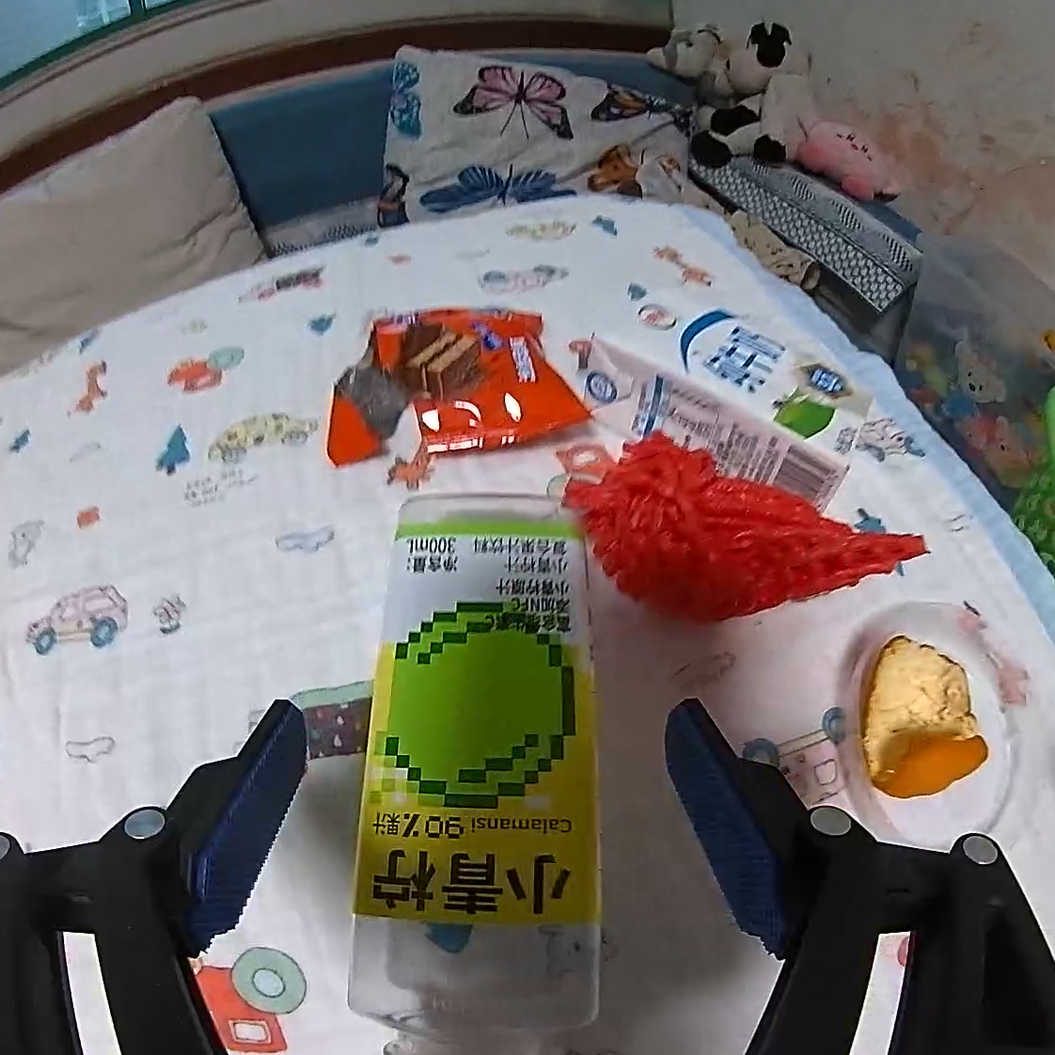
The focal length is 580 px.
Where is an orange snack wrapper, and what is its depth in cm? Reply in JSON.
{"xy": [454, 388], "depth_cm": 21.7}
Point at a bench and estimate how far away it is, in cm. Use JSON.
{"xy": [125, 518], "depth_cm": 22.0}
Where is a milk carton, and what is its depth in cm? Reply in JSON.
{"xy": [728, 388], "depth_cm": 18.5}
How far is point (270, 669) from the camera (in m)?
0.18
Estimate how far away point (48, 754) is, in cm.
15.9
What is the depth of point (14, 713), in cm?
16.8
